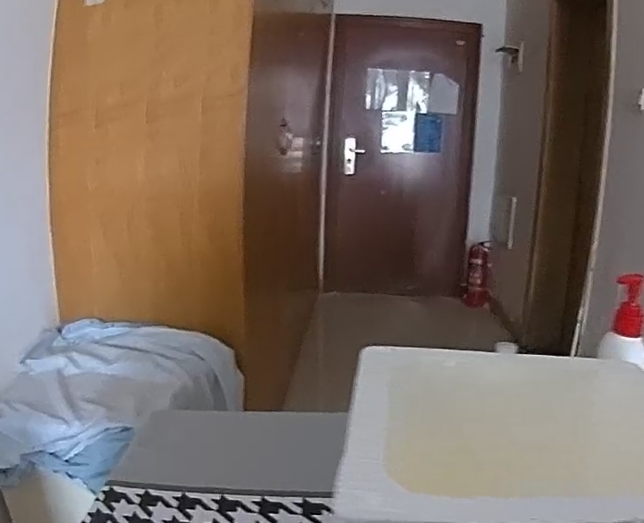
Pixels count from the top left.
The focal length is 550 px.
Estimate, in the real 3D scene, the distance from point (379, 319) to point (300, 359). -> Approximately 2.6 feet
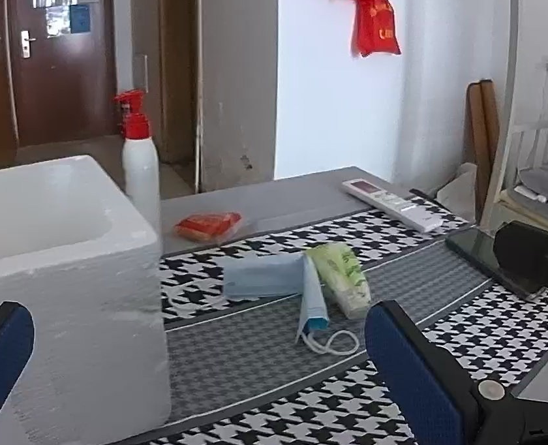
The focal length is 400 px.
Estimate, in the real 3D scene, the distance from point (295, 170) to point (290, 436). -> Approximately 4.8 feet
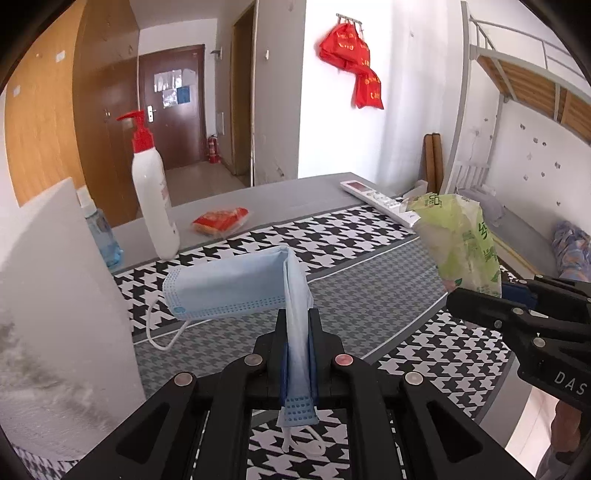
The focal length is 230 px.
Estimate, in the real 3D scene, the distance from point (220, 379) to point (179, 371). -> Approximately 0.4 feet
